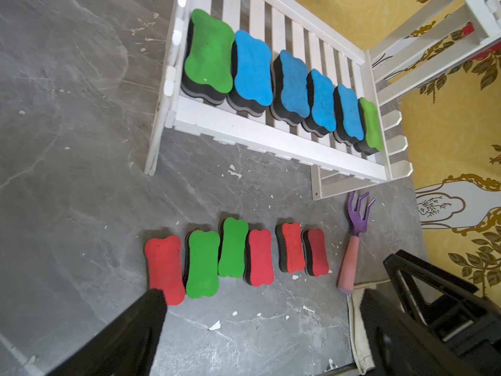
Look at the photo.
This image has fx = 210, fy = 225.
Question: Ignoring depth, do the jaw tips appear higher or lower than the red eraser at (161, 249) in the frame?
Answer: In the frame, the jaw tips appear lower than the red eraser at (161, 249).

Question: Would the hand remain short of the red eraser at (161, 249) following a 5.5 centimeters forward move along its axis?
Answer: Yes.

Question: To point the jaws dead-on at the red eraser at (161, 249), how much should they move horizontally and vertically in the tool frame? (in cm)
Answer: It's 11.0 centimeters to the left and 8.1 centimeters down in the gripper's frame.

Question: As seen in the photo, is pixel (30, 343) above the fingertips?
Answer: No.

